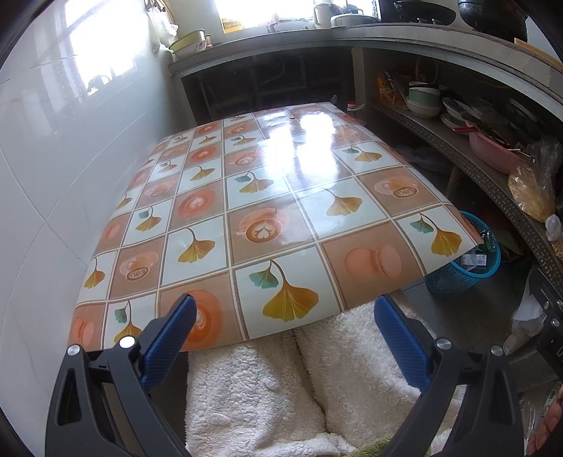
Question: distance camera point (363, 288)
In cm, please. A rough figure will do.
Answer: 20

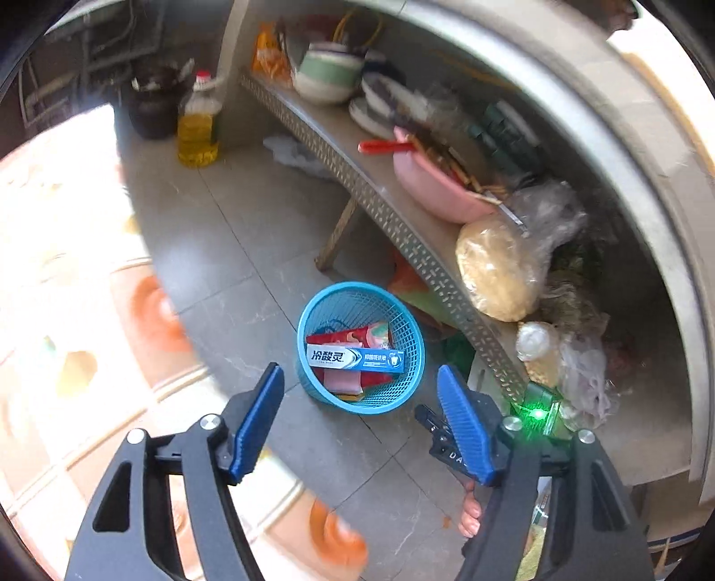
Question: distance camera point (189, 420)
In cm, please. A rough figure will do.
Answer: 13

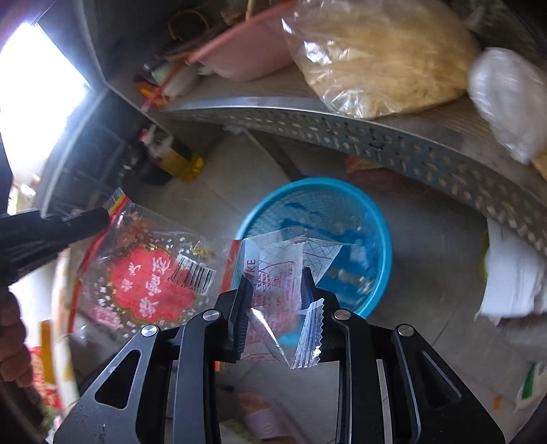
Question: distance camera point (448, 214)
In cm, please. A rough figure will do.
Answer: 37

